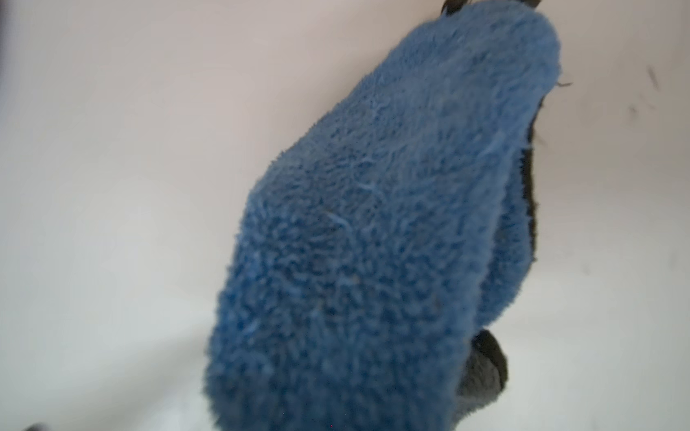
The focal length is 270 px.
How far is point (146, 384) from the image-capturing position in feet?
0.44

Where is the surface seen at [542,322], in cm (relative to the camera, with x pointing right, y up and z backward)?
(10.6, -5.4, -14.4)

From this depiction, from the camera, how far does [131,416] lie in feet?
0.44

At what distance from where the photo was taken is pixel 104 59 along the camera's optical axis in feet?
0.45

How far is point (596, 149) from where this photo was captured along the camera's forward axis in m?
0.15

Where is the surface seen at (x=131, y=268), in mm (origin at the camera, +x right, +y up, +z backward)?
(-102, -23, -134)

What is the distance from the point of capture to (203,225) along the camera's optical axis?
0.14 metres

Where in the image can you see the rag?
[377,246]

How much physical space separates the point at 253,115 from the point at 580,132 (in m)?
0.18

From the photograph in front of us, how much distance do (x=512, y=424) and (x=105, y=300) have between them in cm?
21.2

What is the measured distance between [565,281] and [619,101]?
0.332 ft

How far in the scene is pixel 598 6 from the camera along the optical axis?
5.95 inches

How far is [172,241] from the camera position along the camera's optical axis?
13.6 centimetres

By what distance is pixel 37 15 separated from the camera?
136 mm

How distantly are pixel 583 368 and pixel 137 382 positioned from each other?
8.96 inches
